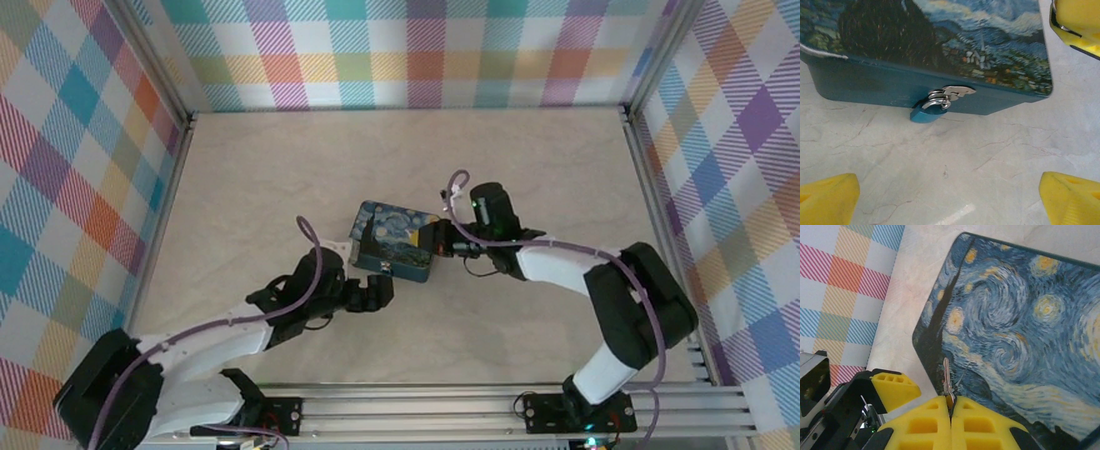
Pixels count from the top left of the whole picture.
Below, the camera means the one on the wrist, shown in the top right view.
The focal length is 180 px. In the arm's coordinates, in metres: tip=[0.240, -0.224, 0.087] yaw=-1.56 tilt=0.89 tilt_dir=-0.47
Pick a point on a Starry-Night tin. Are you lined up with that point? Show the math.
Starry-Night tin: at (940, 47)
Spot straight below the gripper: (906, 179)
Offset right in the picture ≈ -0.009 m, after correcting for the viewing angle (in raw pixels, the point is right of the landing spot)
Offset up in the picture ≈ 0.072 m
Picture right, in the arm's axes = (cos(yaw), sin(yaw)) = (cos(-1.56), sin(-1.56)) = (0.011, -1.000)
Picture up, in the arm's axes = (-sin(yaw), cos(yaw)) = (1.000, 0.011)
Move = offset right * picture right + offset up * picture up = -0.009 * (0.011, -1.000) + 0.072 * (1.000, 0.011) = (0.072, 0.010) m
Target = tip + move = (0.240, -0.224) + (0.072, 0.010) = (0.312, -0.214) m
Distance to move = sqrt(0.072^2 + 0.010^2) = 0.073 m
Lined up (within 0.02 m)? 0.073 >= 0.02, so no
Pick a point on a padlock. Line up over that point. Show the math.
Padlock: at (926, 114)
Spot straight below the gripper: (906, 179)
Offset right in the picture ≈ 0.006 m
Offset up in the picture ≈ 0.049 m
Picture right, in the arm's axes = (cos(yaw), sin(yaw)) = (cos(-1.56), sin(-1.56)) = (0.011, -1.000)
Picture up, in the arm's axes = (-sin(yaw), cos(yaw)) = (1.000, 0.011)
Move = offset right * picture right + offset up * picture up = 0.006 * (0.011, -1.000) + 0.049 * (1.000, 0.011) = (0.049, -0.005) m
Target = tip + move = (0.240, -0.224) + (0.049, -0.005) = (0.289, -0.229) m
Distance to move = sqrt(0.049^2 + (-0.005)^2) = 0.049 m
Already lined up (within 0.02 m)? 0.049 >= 0.02, so no
